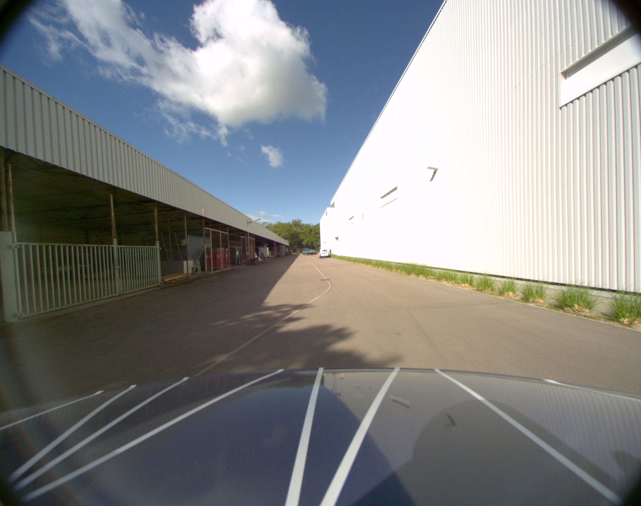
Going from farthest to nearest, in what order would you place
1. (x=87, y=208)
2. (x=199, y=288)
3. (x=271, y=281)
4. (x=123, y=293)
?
(x=87, y=208)
(x=271, y=281)
(x=199, y=288)
(x=123, y=293)

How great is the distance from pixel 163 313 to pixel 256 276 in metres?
9.09

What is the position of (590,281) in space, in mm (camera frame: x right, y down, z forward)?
(7538, 728, 6316)

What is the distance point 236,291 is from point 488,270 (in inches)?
432

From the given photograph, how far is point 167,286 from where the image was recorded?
36.3 feet

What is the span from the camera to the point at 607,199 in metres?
5.87

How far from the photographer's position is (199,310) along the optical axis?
6763mm

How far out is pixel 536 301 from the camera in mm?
5466

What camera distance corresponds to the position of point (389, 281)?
11.1 metres

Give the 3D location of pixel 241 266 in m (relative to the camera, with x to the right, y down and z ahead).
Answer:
(-8.55, 1.18, 24.13)

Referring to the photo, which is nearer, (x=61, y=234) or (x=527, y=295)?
(x=527, y=295)

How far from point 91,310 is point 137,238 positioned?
27.3 metres

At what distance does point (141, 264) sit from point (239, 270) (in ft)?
35.1

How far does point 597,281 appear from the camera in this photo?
6157mm

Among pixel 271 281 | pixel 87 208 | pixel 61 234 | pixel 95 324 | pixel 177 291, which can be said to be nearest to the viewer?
pixel 95 324

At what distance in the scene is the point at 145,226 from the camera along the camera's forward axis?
79.2 feet

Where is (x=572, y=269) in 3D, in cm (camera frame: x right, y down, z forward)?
(749, 41, 672)

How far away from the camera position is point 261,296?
8673mm

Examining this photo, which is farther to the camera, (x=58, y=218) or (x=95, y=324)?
(x=58, y=218)

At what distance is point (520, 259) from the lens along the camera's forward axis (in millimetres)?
8313

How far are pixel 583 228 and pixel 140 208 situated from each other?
23427 millimetres

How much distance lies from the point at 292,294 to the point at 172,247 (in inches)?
485

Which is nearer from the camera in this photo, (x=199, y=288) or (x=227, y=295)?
(x=227, y=295)
